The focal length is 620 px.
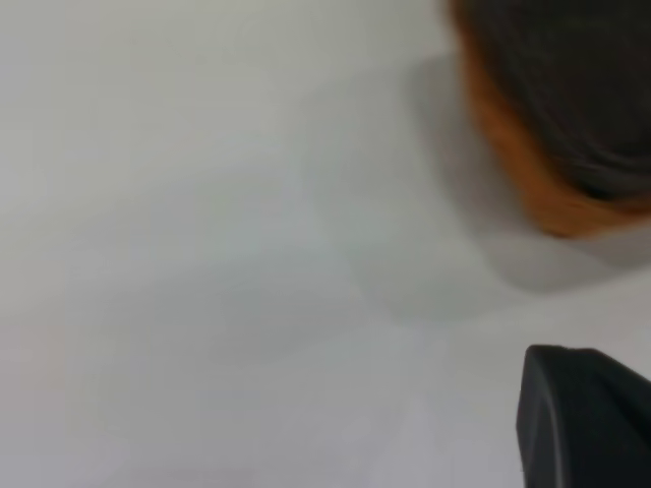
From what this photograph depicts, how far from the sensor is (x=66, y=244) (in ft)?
1.308

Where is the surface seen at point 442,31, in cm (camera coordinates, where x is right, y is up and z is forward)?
(8.2, 16.5, 46.8)

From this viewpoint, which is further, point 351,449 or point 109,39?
point 109,39

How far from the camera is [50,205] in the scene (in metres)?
0.411

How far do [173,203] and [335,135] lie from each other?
0.392ft

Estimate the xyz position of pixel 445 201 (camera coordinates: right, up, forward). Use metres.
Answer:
(0.074, 0.033, 0.412)

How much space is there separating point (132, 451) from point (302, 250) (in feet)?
0.500

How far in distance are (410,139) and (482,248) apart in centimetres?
9.4

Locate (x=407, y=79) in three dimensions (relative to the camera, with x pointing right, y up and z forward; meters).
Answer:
(0.054, 0.124, 0.452)

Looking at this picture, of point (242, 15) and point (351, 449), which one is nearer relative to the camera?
point (351, 449)

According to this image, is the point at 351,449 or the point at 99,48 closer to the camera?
the point at 351,449

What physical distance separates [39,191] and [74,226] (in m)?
0.038

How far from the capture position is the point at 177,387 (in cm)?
35.8

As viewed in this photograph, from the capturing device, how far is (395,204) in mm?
412

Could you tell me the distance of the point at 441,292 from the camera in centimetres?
38.4

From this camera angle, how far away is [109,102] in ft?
1.474

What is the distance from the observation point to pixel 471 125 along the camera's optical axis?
437mm

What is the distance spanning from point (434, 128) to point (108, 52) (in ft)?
0.816

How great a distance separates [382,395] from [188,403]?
0.361ft

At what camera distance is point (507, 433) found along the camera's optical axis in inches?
13.65

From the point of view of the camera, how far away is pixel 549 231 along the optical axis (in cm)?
39.2
